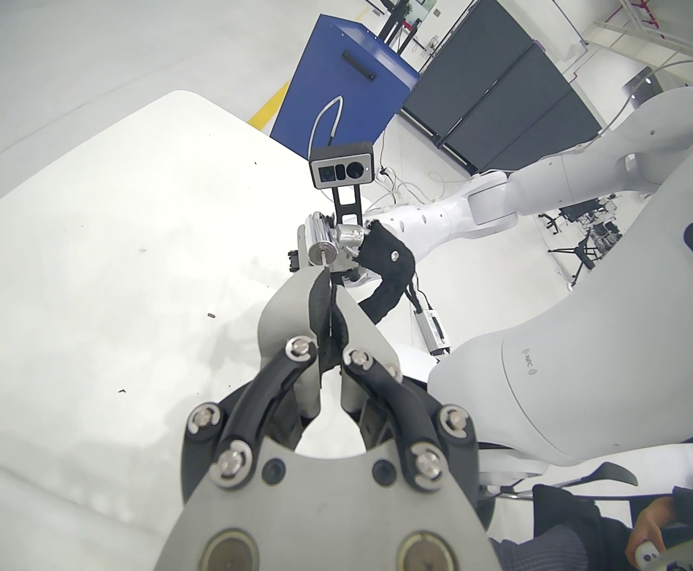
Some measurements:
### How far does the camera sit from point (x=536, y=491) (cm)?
80.7 centimeters

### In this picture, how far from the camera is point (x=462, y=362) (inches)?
18.1 inches

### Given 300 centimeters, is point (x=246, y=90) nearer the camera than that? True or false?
true

